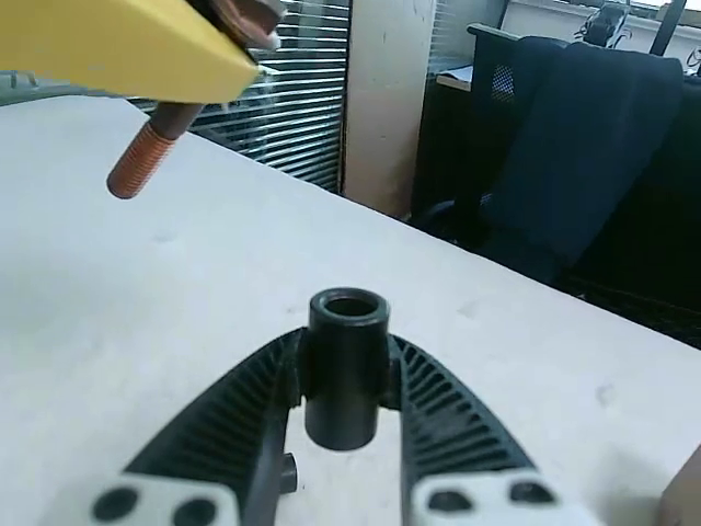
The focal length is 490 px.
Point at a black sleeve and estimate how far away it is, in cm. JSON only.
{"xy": [347, 329], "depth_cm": 11.2}
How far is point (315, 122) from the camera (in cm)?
104.7
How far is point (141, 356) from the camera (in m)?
0.296
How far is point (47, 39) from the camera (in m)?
0.076
